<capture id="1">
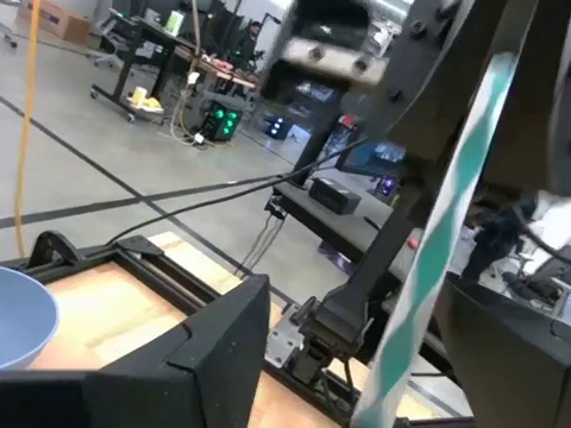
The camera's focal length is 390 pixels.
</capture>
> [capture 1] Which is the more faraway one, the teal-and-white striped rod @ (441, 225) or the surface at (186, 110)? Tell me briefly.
The surface at (186, 110) is deeper.
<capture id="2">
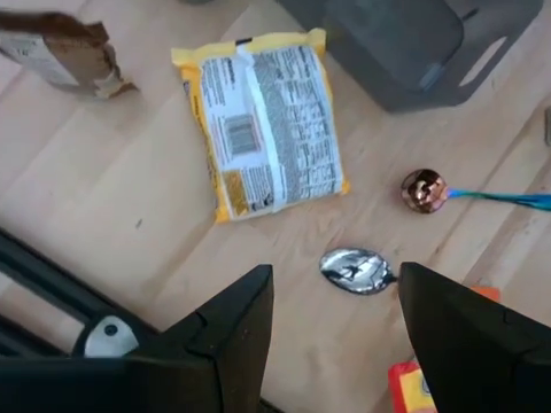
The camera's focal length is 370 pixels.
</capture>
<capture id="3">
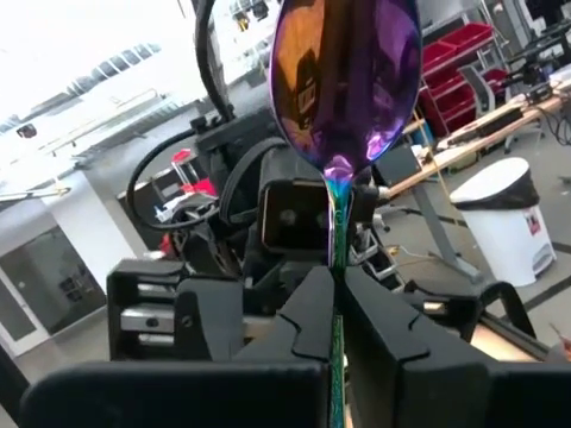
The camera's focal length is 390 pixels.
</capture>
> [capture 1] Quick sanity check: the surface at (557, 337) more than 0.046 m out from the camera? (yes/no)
Yes.
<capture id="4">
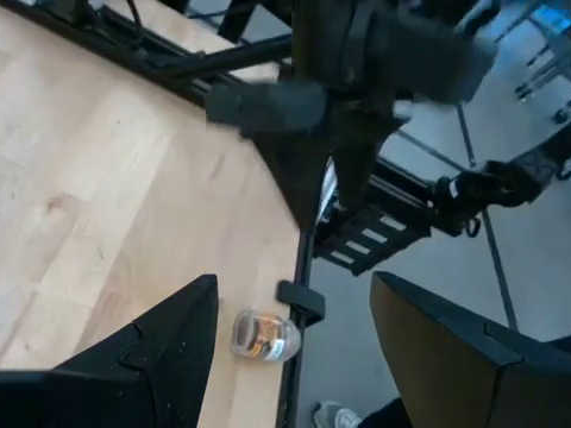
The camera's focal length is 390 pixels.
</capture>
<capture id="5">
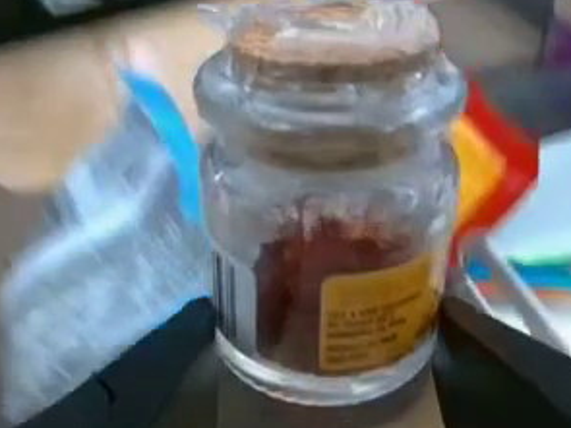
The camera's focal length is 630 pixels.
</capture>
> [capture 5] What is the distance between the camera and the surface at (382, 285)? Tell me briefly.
It's 0.081 m away.
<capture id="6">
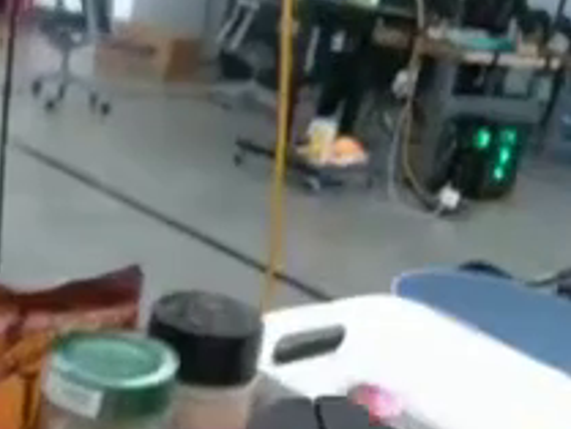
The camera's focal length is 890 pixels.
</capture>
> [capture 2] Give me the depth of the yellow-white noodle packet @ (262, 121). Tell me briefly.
0.288 m from the camera.
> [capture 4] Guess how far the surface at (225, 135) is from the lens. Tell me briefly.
I'd estimate 0.505 m.
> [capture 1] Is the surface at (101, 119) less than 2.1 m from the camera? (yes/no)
No.
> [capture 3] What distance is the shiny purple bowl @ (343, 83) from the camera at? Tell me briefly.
Around 0.092 m.
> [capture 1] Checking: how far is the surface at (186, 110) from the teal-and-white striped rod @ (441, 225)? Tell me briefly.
4.826 m
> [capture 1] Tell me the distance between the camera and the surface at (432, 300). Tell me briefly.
I'd say 0.084 m.
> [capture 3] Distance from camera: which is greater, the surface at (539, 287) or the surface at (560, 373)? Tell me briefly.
The surface at (539, 287) is deeper.
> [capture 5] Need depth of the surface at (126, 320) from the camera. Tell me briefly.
0.189 m, roughly.
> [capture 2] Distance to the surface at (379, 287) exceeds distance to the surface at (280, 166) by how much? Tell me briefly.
The surface at (379, 287) sits 0.044 m further back.
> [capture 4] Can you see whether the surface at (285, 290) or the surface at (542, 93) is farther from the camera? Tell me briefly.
The surface at (542, 93) is the more distant one.
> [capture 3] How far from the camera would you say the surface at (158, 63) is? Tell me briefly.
Around 4.116 m.
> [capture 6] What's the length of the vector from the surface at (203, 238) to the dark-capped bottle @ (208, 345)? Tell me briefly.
About 3.172 m, straight-line.
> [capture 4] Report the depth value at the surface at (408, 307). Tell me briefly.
I'd say 0.086 m.
